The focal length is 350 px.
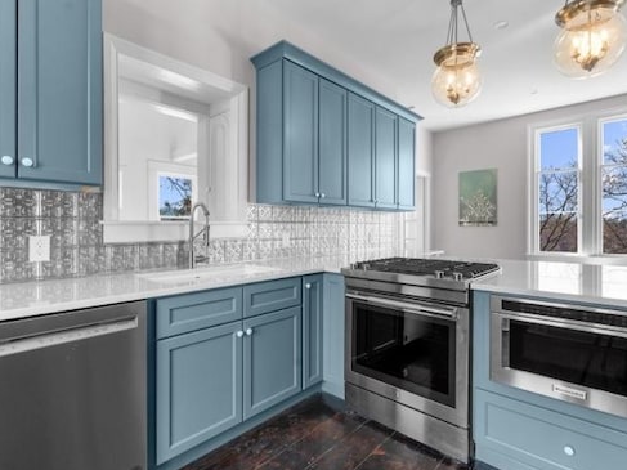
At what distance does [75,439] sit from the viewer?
134 cm

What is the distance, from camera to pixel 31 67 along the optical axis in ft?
4.77

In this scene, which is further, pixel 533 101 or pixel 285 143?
pixel 533 101

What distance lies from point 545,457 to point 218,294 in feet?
5.57

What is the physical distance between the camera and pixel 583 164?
5.02m

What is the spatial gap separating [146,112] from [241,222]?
0.95 metres

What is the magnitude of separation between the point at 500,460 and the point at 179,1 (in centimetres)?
323

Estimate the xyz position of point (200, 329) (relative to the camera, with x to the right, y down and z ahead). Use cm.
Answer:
(-55, 46, 174)

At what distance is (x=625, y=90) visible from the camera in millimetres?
4536

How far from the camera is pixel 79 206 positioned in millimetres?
1885

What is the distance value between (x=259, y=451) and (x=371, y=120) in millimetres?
2870

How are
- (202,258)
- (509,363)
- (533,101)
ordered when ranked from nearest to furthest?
1. (509,363)
2. (202,258)
3. (533,101)

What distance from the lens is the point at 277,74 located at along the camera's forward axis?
2.60m

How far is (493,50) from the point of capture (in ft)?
11.7

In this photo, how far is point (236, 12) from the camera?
8.70 feet

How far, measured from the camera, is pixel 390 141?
12.2 feet

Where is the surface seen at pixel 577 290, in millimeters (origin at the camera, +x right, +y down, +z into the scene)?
(1154, 242, 1502)

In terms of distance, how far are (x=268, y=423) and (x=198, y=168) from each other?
1751 mm

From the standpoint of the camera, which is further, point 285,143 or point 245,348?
point 285,143

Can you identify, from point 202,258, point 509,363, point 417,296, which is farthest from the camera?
point 202,258

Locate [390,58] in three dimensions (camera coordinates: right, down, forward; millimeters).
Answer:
(852, -1935, 3816)

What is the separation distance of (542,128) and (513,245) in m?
1.90
